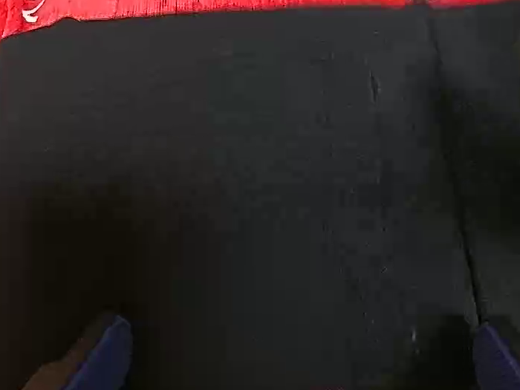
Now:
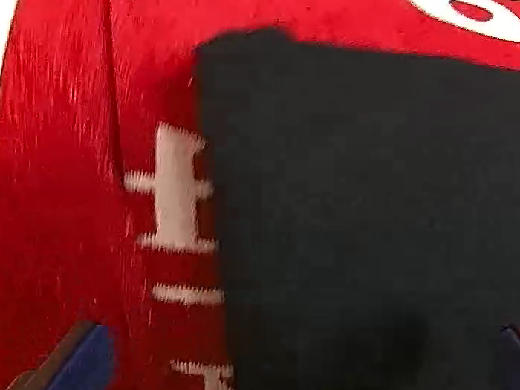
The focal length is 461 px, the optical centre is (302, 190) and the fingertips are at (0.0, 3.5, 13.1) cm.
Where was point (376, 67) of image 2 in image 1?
[152, 32]
